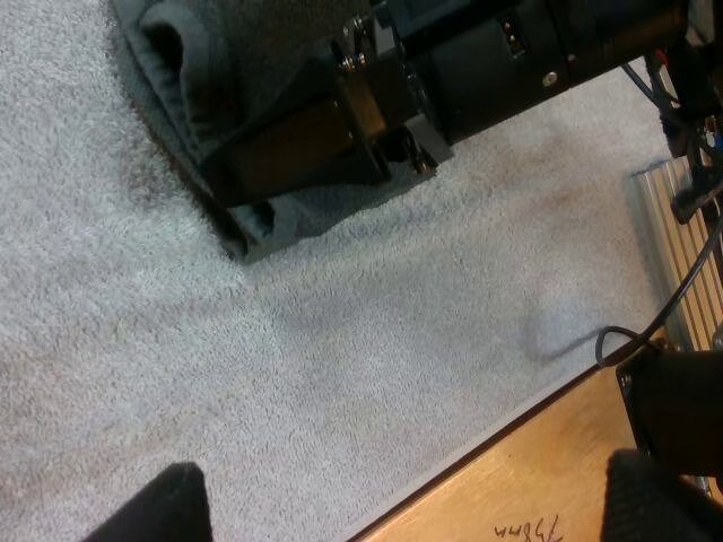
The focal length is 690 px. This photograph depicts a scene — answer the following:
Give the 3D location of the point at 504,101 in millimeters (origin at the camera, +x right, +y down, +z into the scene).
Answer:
(47, -67, 254)

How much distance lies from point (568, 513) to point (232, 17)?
38.0 cm

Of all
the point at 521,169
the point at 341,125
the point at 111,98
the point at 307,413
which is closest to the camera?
the point at 341,125

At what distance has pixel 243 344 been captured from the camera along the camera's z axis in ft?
1.125

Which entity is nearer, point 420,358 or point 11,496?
point 11,496

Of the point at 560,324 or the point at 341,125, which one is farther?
the point at 560,324

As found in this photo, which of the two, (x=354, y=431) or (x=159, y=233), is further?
(x=354, y=431)

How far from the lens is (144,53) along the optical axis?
31.8cm

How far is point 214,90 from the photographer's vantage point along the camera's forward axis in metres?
0.326

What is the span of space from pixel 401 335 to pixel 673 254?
0.305m

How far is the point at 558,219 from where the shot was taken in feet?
1.686

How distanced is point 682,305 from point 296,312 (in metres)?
0.383

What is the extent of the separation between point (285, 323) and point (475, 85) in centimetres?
16.6

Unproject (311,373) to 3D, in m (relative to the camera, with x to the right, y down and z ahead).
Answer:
(-0.034, 0.048, 0.366)

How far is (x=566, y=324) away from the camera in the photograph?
19.90 inches

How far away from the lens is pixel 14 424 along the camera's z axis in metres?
0.278

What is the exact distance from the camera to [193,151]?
1.069 feet

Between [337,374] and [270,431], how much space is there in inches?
1.95

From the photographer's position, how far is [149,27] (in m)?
0.316

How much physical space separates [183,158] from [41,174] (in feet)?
0.205

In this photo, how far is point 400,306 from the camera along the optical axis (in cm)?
40.9

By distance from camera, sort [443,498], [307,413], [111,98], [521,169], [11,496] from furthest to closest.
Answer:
1. [521,169]
2. [443,498]
3. [307,413]
4. [111,98]
5. [11,496]

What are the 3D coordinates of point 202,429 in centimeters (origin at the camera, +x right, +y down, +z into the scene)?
(-8.2, 6.9, 32.5)
